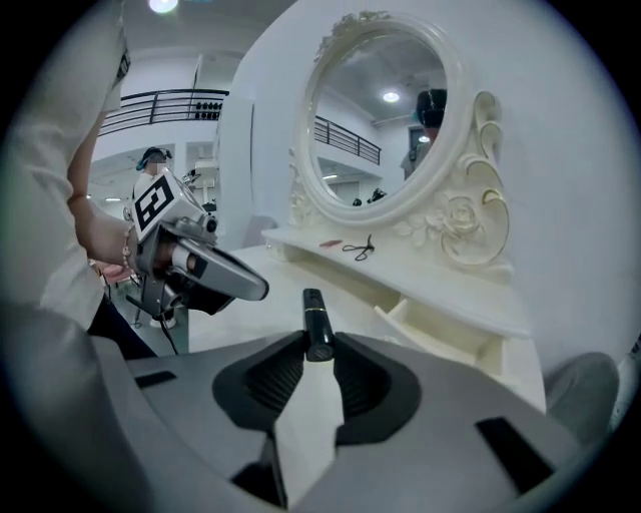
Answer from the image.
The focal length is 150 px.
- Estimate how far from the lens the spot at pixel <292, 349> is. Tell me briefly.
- The camera sees the spot at pixel <292, 349> at a depth of 0.09 m.
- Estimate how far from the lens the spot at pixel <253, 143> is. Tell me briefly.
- The camera sees the spot at pixel <253, 143> at a depth of 0.97 m.
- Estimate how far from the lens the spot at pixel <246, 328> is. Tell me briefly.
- The camera sees the spot at pixel <246, 328> at a depth of 0.23 m.
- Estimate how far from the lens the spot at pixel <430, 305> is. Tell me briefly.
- The camera sees the spot at pixel <430, 305> at a depth of 0.16 m.
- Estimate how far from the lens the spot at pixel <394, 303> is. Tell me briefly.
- The camera sees the spot at pixel <394, 303> at a depth of 0.29 m.
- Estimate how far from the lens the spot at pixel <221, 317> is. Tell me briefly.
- The camera sees the spot at pixel <221, 317> at a depth of 0.25 m.
